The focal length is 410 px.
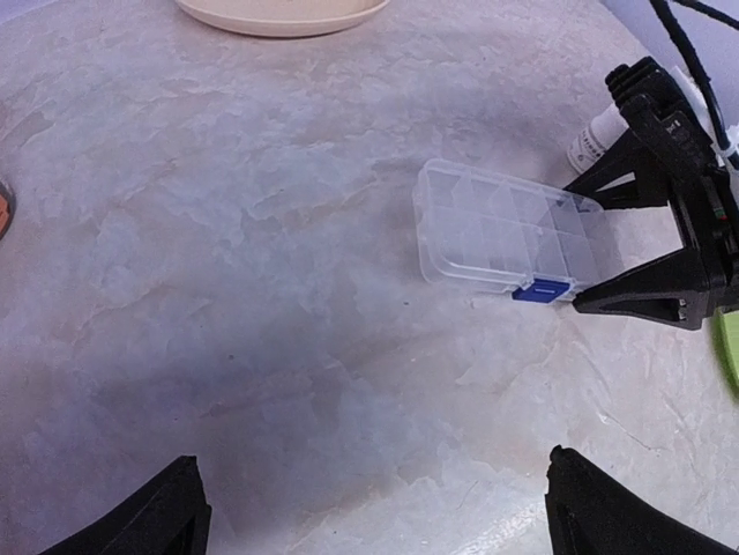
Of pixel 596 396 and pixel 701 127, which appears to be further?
pixel 596 396

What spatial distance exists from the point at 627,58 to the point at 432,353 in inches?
20.47

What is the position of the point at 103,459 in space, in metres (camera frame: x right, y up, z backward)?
(-0.120, -0.081, -0.143)

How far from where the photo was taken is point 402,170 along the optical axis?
0.241m

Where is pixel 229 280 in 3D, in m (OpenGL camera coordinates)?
(-0.069, -0.001, -0.191)

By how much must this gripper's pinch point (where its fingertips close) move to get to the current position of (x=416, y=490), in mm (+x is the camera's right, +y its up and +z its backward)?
(20, -48, -77)

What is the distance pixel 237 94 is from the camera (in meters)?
0.238

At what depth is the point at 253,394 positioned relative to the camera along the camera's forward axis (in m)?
0.173

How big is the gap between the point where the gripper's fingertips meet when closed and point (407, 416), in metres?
0.093

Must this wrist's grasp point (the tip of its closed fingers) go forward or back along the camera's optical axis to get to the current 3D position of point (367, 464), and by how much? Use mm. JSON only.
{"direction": "forward", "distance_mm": 78}

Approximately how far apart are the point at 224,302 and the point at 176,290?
25mm

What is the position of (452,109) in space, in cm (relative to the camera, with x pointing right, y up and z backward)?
(5.9, 12.3, -27.6)

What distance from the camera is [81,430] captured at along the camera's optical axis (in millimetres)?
145

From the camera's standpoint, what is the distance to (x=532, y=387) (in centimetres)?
20.5

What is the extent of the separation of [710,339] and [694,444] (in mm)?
96

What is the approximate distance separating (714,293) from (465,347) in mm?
130

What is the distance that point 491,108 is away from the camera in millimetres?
288

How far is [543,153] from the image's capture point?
28.3cm

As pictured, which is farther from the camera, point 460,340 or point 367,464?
point 460,340

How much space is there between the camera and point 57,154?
0.193 meters

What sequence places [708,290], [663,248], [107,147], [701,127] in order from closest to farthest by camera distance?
1. [701,127]
2. [708,290]
3. [107,147]
4. [663,248]

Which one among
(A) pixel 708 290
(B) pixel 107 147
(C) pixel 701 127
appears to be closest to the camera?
(C) pixel 701 127

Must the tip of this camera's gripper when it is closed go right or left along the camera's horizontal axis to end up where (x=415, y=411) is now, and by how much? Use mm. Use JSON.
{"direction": "right", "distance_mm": 20}

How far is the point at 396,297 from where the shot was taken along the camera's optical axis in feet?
0.680

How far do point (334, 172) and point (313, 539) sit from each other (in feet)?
0.626

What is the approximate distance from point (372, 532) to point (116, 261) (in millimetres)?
180

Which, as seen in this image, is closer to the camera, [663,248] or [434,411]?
[434,411]
